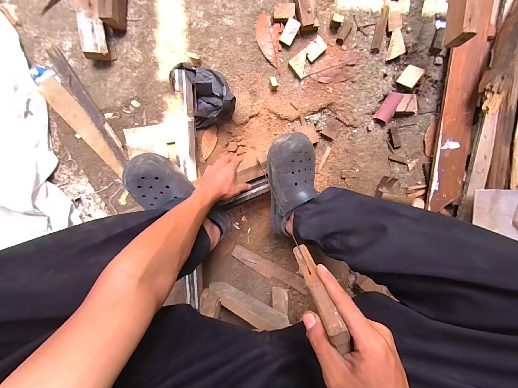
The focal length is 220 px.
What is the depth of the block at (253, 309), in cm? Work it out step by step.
Edges: (209, 284), (287, 326)
Real size ≈ 24.6 cm
Size in the image = √((287 − 209)² + (326 − 284)²) = 89 px
Depth = focal length × real size / size in the image = 220 × 24.6 / 89 = 60.8 cm
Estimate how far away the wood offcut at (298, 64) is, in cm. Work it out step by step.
Edges: (301, 50), (300, 79)
Real size ≈ 8.5 cm
Size in the image = √((301 − 300)² + (79 − 50)²) = 29 px
Depth = focal length × real size / size in the image = 220 × 8.5 / 29 = 64.5 cm
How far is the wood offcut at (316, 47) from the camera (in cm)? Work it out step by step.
Edges: (306, 57), (324, 41)
Real size ≈ 6.8 cm
Size in the image = √((324 − 306)² + (57 − 41)²) = 24 px
Depth = focal length × real size / size in the image = 220 × 6.8 / 24 = 62.3 cm
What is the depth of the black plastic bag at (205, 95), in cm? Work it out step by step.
Edges: (184, 62), (220, 122)
Real size ≈ 19.6 cm
Size in the image = √((220 − 184)² + (122 − 62)²) = 70 px
Depth = focal length × real size / size in the image = 220 × 19.6 / 70 = 61.6 cm
